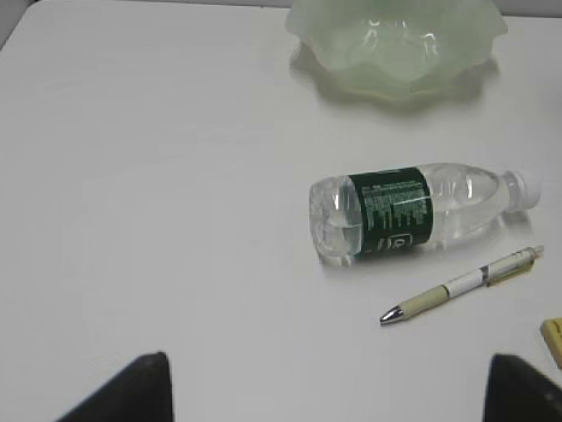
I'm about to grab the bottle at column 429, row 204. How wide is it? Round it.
6 centimeters.
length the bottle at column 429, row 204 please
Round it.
18 centimeters.
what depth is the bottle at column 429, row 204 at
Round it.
42 centimeters.
